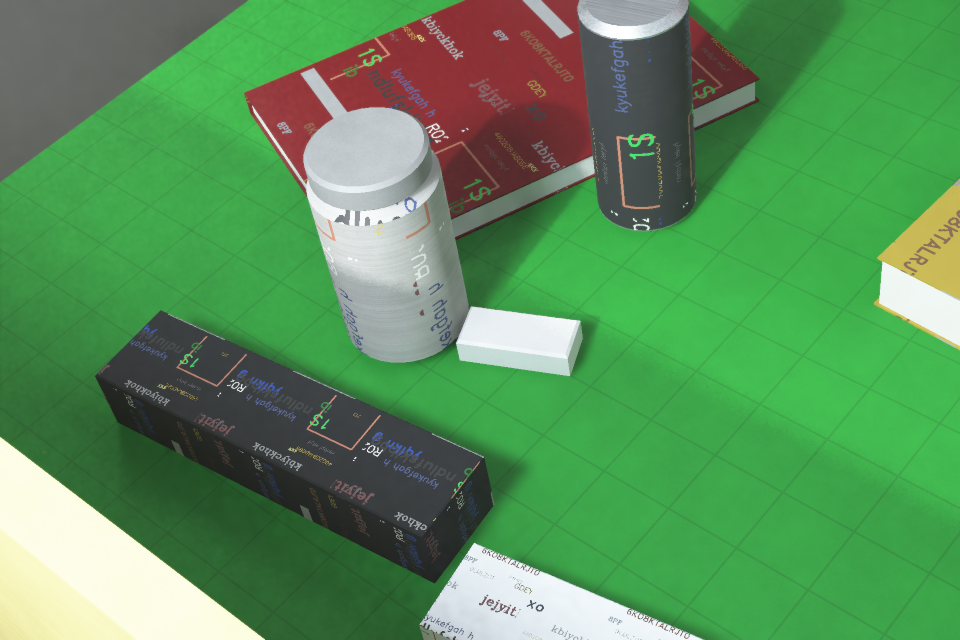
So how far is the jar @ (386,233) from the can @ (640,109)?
around 14.4 cm
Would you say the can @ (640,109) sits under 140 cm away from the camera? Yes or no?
yes
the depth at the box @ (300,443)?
around 69.5 cm
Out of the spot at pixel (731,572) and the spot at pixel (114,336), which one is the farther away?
the spot at pixel (114,336)
